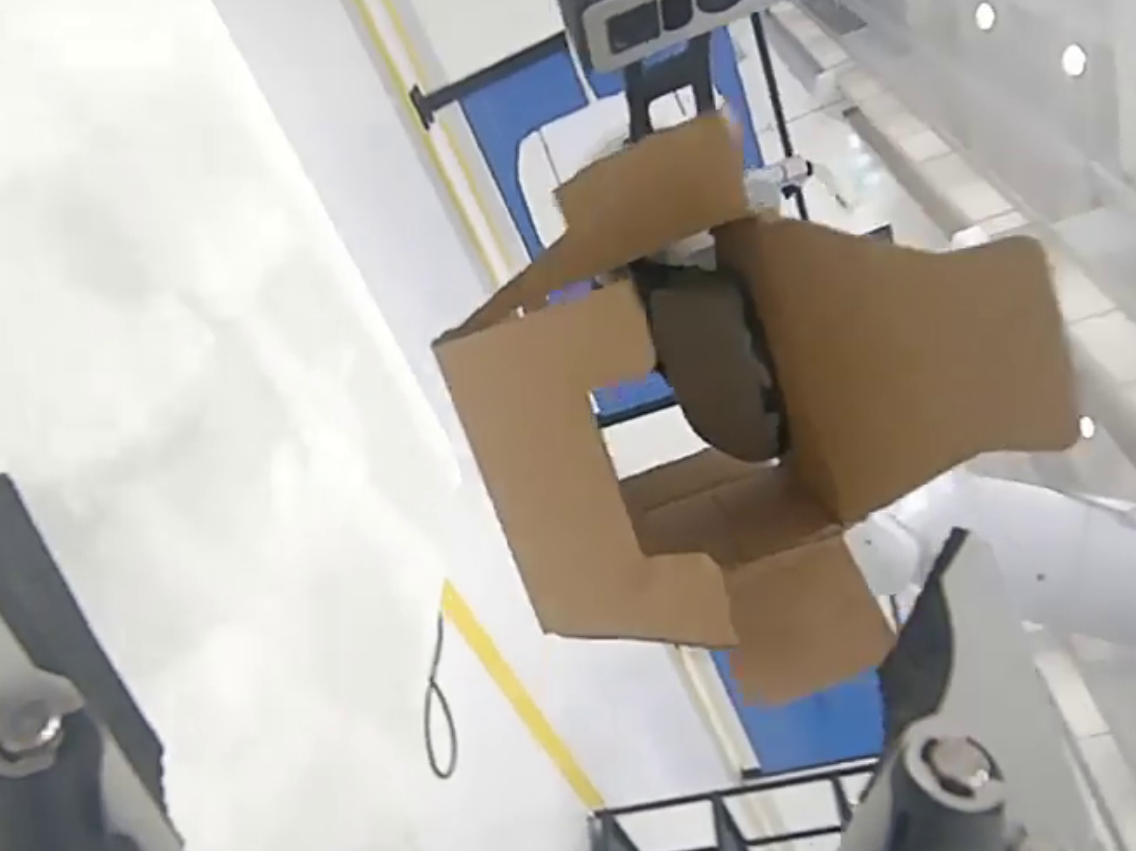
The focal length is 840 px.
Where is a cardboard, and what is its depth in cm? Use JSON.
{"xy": [905, 360], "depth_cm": 16.3}
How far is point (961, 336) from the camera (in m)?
0.149
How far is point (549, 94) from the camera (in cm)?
293.2
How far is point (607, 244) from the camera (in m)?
0.172
